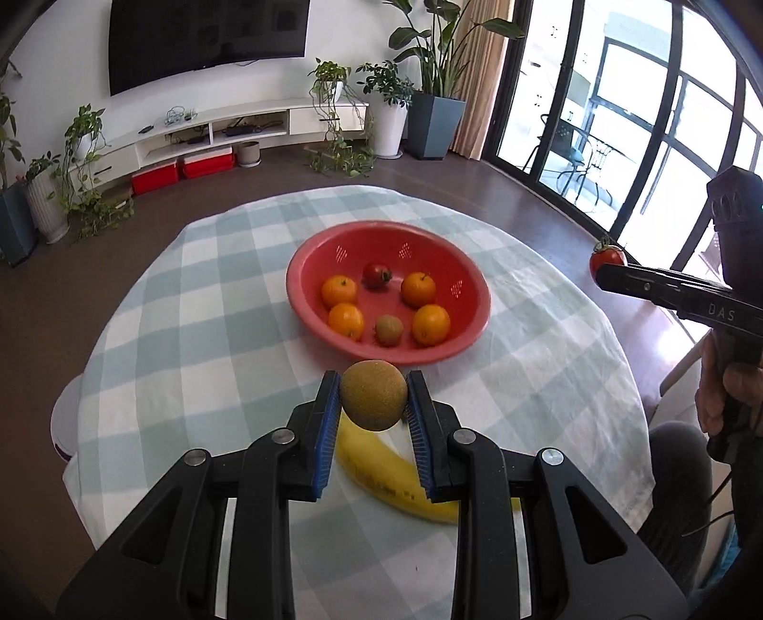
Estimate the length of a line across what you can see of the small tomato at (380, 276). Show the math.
Actual size ≈ 3.4 cm
Opposite edges: (362, 276), (392, 276)
Apparent size = 392 - 362 = 30 px
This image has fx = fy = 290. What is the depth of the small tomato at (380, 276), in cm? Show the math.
Distance from the camera = focal length * actual size / apparent size = 290 * 3.4 / 30 = 32.9 cm
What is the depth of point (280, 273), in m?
0.35
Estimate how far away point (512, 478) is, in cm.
6.4
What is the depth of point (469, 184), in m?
1.97
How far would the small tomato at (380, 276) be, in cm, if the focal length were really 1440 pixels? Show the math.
Distance from the camera = focal length * actual size / apparent size = 1440 * 3.4 / 30 = 163.2 cm
